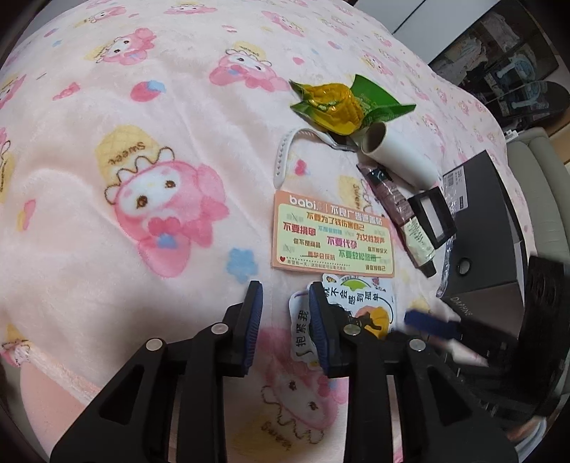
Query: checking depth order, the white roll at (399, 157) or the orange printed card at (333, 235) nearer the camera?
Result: the orange printed card
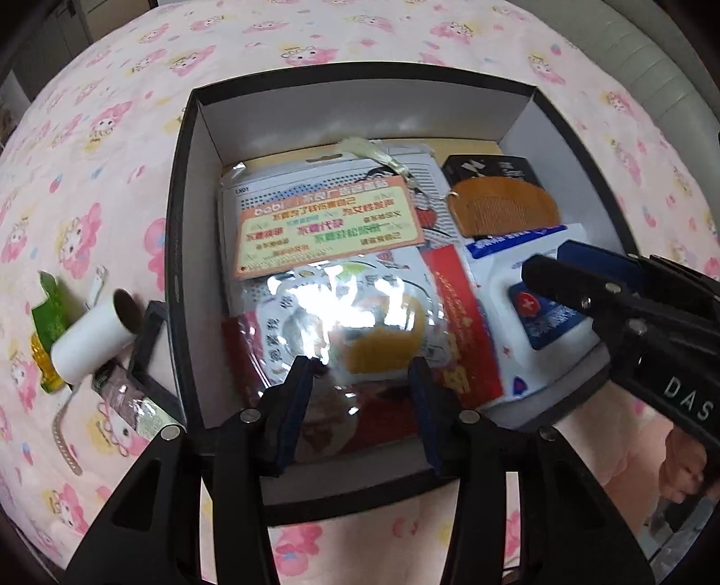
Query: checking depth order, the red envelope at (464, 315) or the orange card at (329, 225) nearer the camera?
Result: the red envelope
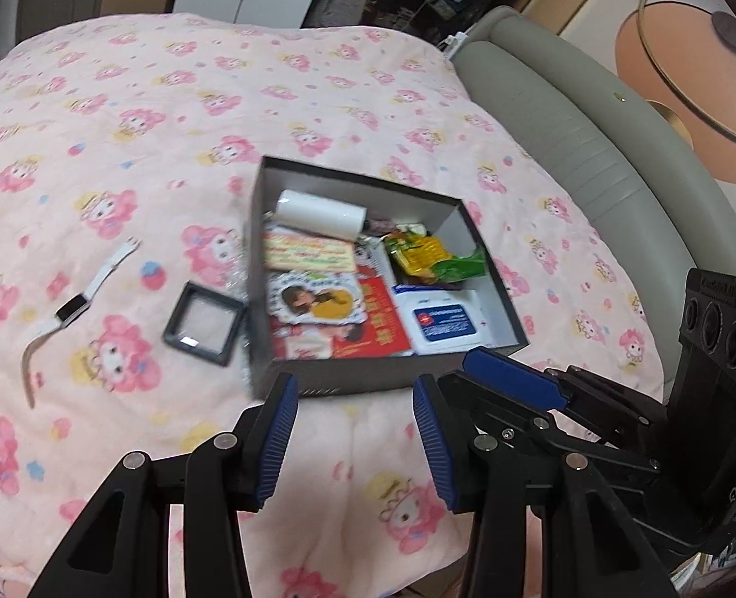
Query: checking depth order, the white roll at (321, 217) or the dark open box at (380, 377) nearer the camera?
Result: the dark open box
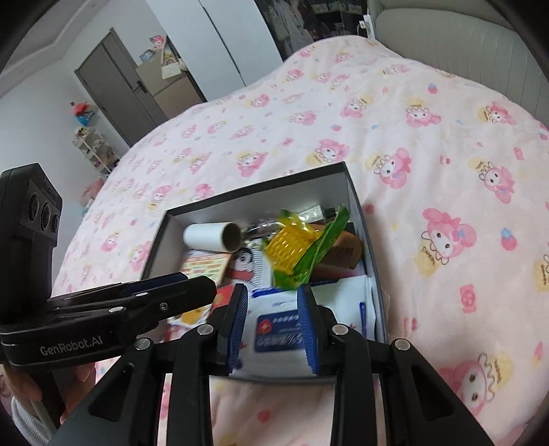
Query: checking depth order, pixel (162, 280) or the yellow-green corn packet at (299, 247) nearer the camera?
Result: pixel (162, 280)
